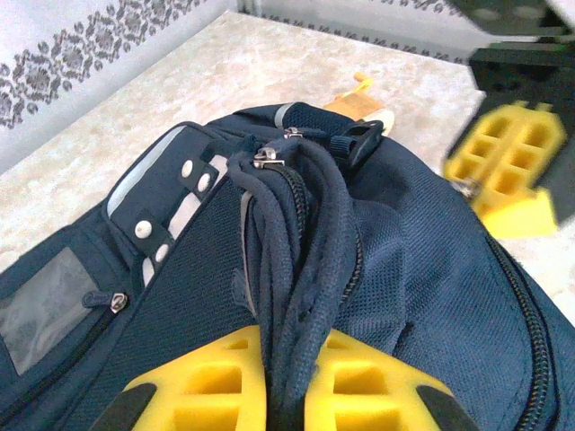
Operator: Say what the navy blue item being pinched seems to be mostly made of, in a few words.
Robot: Woven fabric
Operator: How far does the bag at (x=422, y=251) lie from the point of view of this shot?
Robot: 0.116 m
Operator: Please tell me whether the dark strap at (x=301, y=242) or pixel (x=558, y=134) is farther from the camera.
Robot: pixel (x=558, y=134)
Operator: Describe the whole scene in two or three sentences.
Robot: A yellow gripper is pinching a fold of a navy blue fabric item with zippers, snaps and a clear window, which looks like a bag or case. The item rests on a pale, marbled surface with a dark decorative pattern along a lighter border. Another black and yellow device is partly visible and blurry at the upper right, and a small orange-yellow object lies behind the fabric.
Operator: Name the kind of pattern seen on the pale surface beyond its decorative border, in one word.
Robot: Marbled
